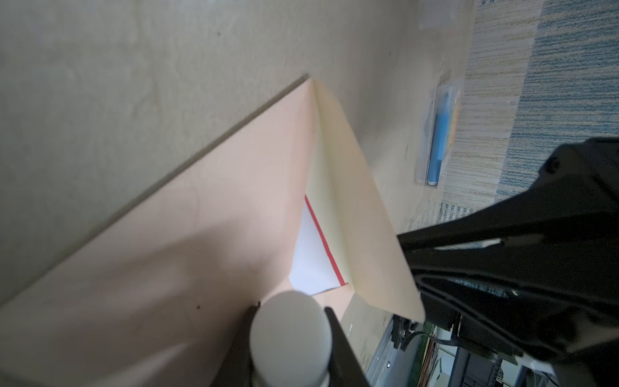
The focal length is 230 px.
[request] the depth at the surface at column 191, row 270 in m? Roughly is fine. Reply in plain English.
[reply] It's roughly 0.07 metres from the lens.
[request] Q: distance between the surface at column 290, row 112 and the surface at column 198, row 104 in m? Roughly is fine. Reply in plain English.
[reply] It comes to 0.04 metres.
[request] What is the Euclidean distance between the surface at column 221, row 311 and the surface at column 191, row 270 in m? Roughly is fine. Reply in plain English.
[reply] Estimated: 0.02 metres.
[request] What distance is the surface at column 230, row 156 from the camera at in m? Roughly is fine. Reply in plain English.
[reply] About 0.07 metres from the camera.
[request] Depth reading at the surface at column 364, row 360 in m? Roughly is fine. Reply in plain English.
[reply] Around 0.27 metres.
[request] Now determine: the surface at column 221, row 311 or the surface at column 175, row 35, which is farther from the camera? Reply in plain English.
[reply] The surface at column 221, row 311 lies farther out.
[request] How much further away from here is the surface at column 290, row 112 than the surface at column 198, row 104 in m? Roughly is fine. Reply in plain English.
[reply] By about 0.03 metres.
